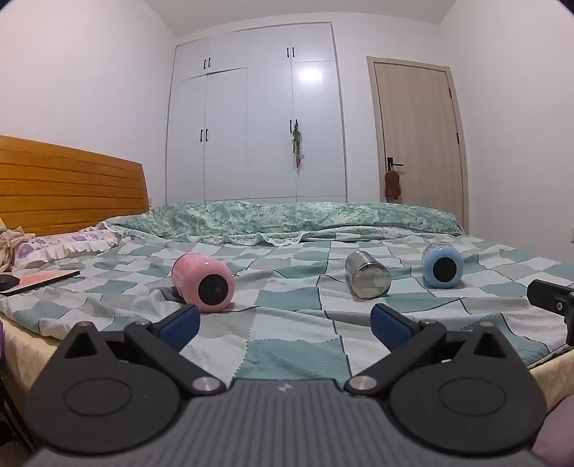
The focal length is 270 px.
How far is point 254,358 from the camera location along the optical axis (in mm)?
231

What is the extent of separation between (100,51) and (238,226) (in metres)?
1.761

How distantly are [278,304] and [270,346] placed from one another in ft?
0.448

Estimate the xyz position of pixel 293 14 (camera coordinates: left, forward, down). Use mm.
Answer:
(-82, 2082, -2353)

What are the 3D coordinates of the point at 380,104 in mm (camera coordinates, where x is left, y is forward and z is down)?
(-866, 2111, -1223)

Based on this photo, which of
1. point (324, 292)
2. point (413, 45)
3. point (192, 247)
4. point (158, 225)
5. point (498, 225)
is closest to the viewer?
point (324, 292)

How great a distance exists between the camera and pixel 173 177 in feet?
7.909

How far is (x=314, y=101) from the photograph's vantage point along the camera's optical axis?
217.8 cm

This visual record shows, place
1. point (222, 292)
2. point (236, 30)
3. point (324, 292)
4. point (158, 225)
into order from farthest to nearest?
point (236, 30), point (158, 225), point (324, 292), point (222, 292)

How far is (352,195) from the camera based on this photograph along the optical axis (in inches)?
87.65

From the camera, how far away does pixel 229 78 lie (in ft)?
7.350

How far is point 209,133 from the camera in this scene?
2323 millimetres

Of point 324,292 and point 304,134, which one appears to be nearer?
point 324,292

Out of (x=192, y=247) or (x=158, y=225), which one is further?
(x=158, y=225)

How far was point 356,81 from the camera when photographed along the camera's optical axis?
2111 mm

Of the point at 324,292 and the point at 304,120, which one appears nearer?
the point at 324,292

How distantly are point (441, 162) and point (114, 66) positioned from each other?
9.567 feet

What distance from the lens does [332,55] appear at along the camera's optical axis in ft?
6.897

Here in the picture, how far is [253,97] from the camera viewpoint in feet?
7.335

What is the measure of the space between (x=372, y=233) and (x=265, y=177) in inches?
57.30

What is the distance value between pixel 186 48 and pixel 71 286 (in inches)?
114.17

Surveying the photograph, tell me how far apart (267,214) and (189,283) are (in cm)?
91.7

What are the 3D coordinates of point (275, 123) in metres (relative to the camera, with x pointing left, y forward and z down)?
(0.090, 2.240, -1.027)
